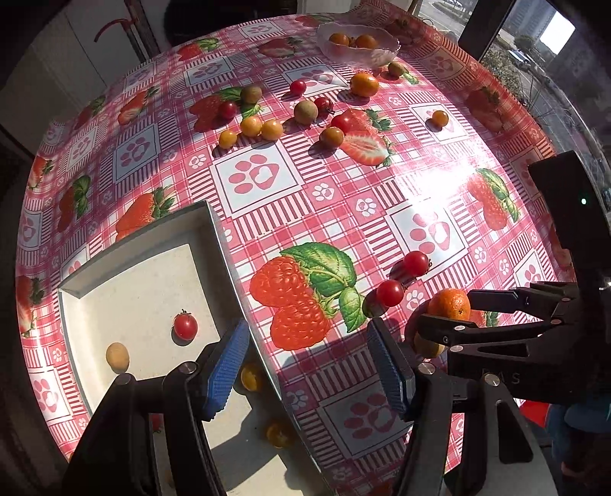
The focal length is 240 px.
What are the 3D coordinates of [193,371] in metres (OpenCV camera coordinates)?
(-0.042, 0.041, 0.072)

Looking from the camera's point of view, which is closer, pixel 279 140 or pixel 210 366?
pixel 210 366

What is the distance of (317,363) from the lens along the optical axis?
177 millimetres

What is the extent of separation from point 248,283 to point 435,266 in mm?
168

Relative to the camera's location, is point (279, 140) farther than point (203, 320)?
Yes

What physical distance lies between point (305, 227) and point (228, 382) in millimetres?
144

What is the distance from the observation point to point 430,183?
0.714ft

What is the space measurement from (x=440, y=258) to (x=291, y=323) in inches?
5.87

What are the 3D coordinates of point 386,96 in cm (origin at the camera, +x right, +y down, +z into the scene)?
(10.6, -21.9, 24.7)

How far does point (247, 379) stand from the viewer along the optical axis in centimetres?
15.3

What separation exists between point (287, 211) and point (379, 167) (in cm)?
10.4

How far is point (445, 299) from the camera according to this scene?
0.165 metres

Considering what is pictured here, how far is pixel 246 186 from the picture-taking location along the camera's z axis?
0.209 meters

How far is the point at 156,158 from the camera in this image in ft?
0.709

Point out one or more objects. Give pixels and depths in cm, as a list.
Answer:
- glossy tablecloth (343, 213): 20.6 cm

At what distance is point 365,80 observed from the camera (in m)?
0.216

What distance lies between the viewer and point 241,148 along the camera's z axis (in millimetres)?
220

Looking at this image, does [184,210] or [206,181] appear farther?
[206,181]
